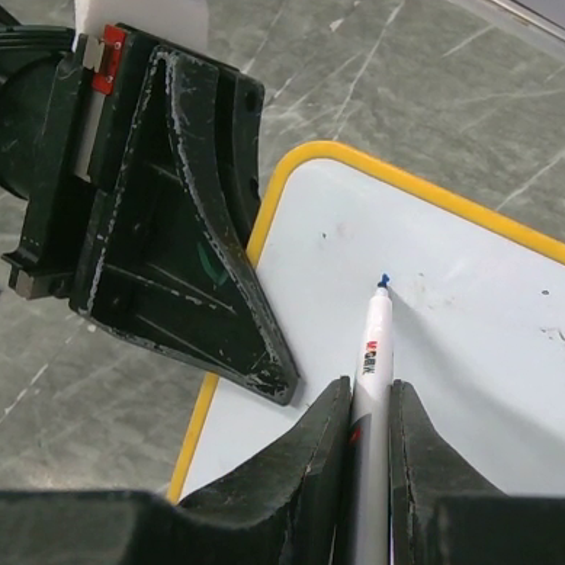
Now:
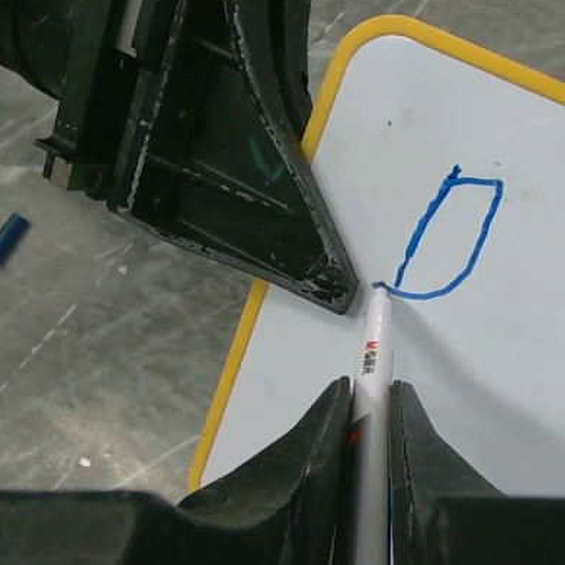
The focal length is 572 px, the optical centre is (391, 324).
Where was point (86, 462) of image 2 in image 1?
hidden
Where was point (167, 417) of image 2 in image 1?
[139, 467]
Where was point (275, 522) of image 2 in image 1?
on the gripper
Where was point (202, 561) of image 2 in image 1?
on the gripper
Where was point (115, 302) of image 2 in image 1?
[85, 360]
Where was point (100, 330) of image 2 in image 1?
[72, 387]
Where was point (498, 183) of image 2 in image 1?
moved
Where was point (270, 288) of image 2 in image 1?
moved
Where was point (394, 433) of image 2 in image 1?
on the gripper
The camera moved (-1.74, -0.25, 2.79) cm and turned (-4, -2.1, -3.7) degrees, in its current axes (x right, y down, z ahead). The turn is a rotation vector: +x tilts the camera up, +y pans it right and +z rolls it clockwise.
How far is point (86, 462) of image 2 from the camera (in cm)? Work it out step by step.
Match in image 1: hidden, so can't triangulate
Depth ≈ 40.1 cm
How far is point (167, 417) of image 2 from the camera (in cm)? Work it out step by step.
Match in image 1: (139, 467)
Lens distortion: small
Without the rotation = (139, 467) rotated by (4, 2.1, 3.7) degrees = (160, 408)
Parallax in y = 408 - 417 = -9 px, too small to triangulate
Depth ≈ 41.0 cm
